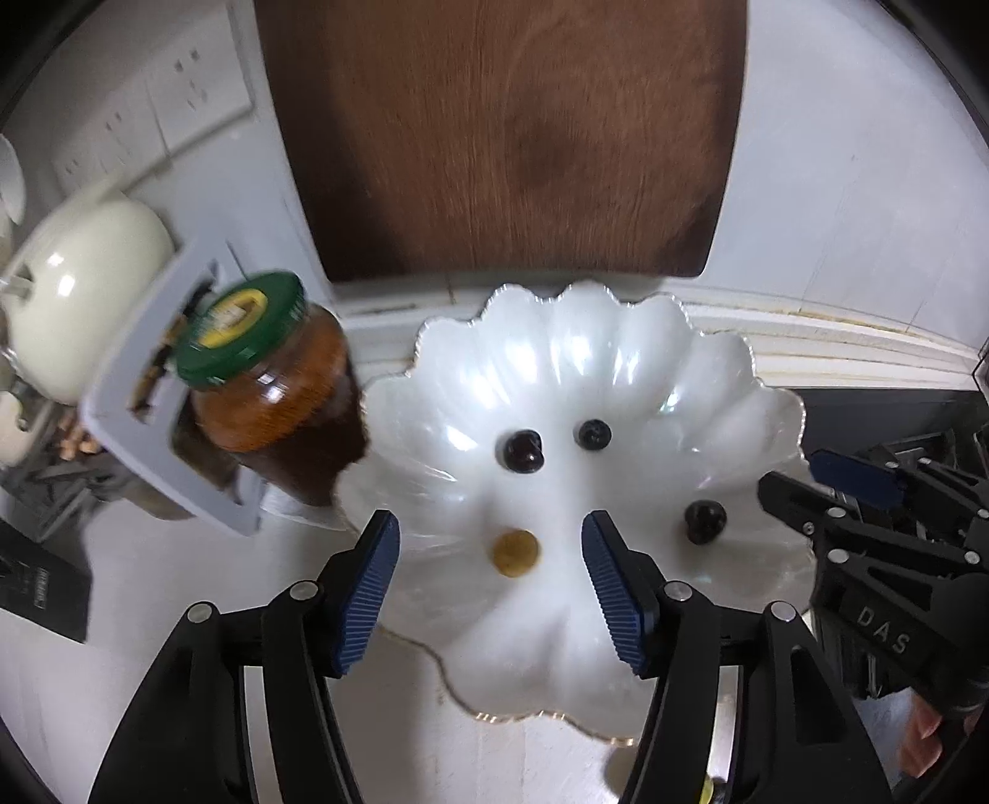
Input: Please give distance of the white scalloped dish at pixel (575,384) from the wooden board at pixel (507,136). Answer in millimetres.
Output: 179 mm.
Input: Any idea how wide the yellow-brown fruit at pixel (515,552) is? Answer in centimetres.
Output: 2.9 cm.
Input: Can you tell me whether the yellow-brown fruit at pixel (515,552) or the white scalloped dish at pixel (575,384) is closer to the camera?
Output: The yellow-brown fruit.
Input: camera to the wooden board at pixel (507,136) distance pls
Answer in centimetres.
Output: 16.3 cm.
